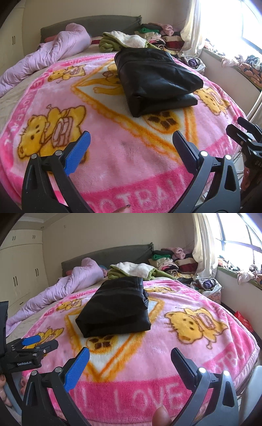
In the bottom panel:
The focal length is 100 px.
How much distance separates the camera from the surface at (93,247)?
178.9 centimetres

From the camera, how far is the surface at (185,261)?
137.4 centimetres

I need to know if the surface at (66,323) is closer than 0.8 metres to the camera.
yes

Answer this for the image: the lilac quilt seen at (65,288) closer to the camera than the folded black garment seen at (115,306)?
no

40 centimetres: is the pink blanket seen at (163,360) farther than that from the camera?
no

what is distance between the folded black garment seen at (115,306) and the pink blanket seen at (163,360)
17.2 centimetres

